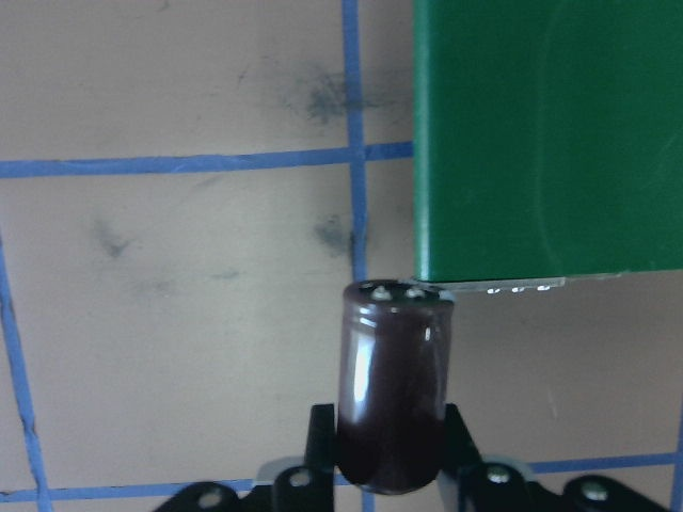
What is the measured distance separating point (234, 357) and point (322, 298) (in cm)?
7.6

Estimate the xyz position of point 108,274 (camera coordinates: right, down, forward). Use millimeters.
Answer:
(-161, 13, 333)

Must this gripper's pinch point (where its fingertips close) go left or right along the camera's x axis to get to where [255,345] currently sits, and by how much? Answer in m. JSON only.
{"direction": "left", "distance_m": 0.075}

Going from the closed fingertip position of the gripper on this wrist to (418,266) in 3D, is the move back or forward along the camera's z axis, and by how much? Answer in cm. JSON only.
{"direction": "forward", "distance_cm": 11.0}

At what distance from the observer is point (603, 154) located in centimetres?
25.7

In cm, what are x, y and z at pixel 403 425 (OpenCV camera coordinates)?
(1.5, 4.4, 12.8)

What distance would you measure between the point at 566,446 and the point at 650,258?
175 mm

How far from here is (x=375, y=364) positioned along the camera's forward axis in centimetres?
12.7

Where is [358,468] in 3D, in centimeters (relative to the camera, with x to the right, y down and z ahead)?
(0.3, 5.7, 13.2)

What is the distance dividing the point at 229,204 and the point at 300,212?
0.153 feet

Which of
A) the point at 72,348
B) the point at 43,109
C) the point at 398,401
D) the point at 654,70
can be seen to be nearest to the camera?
the point at 398,401

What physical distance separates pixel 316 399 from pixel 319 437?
22.8 centimetres

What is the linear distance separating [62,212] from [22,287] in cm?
6.0

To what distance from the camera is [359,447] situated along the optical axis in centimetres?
13.1

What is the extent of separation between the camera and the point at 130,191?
0.323 metres

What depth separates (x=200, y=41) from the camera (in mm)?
306

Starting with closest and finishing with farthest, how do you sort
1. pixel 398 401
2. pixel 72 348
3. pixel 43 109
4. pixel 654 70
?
pixel 398 401
pixel 654 70
pixel 43 109
pixel 72 348

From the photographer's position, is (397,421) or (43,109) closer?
(397,421)

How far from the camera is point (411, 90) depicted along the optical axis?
0.314 meters

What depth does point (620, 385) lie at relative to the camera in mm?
361

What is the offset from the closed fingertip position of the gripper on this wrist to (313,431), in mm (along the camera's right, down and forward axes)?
(-21, -9, -21)

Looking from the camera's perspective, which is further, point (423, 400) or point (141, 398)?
point (141, 398)

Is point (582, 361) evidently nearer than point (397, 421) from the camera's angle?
No

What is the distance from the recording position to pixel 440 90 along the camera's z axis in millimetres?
249

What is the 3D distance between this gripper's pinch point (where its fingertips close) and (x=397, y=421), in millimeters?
36

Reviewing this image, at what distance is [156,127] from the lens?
315 mm

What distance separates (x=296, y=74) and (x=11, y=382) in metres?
0.292
